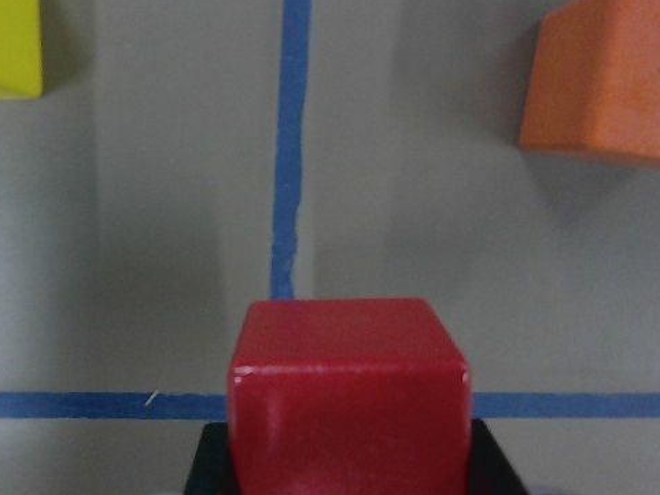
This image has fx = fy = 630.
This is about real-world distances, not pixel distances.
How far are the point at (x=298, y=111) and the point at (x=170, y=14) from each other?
Roughly 2.1in in a straight line.
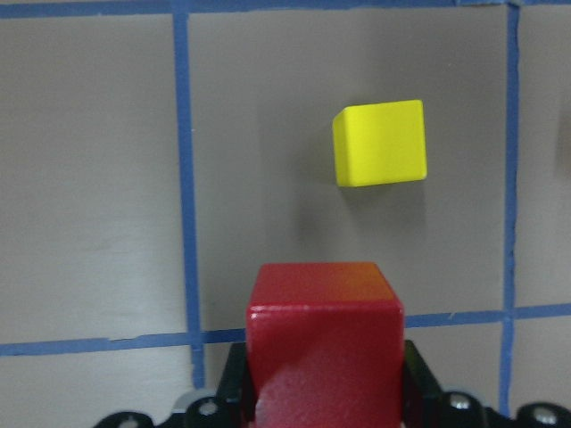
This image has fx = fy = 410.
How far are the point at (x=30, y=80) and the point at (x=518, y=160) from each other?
Roughly 14.1in in a straight line.
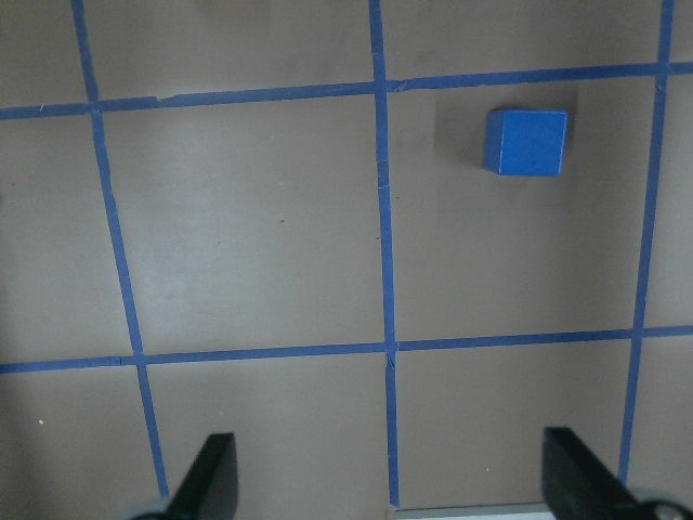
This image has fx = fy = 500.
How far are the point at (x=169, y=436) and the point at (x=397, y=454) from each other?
Roughly 9.4in in a straight line.
